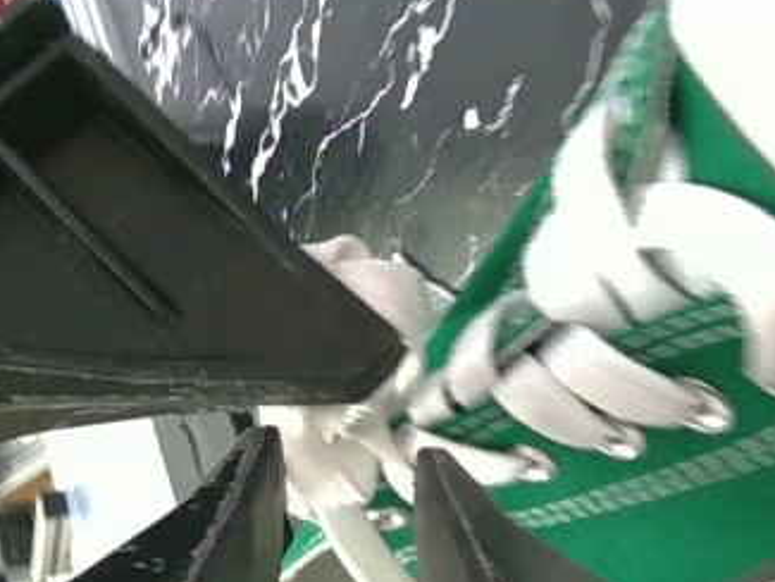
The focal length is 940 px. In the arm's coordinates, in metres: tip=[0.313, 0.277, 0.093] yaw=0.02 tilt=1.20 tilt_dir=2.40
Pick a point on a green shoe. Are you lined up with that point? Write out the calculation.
Green shoe: at (699, 387)
Where the gripper would land if it went straight down: (483, 436)
Gap right in the picture ≈ 0.035 m
Gap up in the picture ≈ 0.014 m
Picture right, in the arm's axes = (cos(yaw), sin(yaw)) = (cos(0.02), sin(0.02)) = (1.000, 0.020)
Picture up, in the arm's axes = (-sin(yaw), cos(yaw)) = (-0.020, 1.000)
Move = gap right × picture right + gap up × picture up = 0.035 × (1.000, 0.020) + 0.014 × (-0.020, 1.000) = (0.035, 0.015) m
New position = tip + move = (0.313, 0.277) + (0.035, 0.015) = (0.348, 0.292) m
Length of the move = √(0.035² + 0.015²) = 0.038 m
Lined up (within 0.02 m)? 0.038 ≥ 0.02, so no
